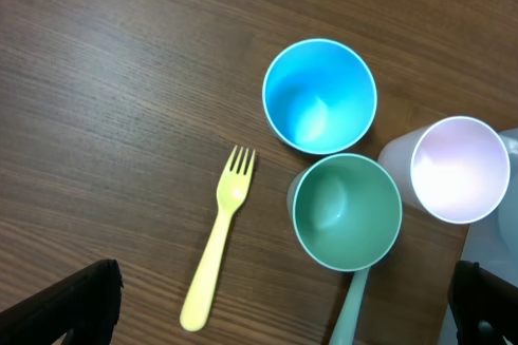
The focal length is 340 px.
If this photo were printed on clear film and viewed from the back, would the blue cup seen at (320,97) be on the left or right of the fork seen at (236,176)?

left

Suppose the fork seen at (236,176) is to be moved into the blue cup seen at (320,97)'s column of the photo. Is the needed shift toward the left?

no

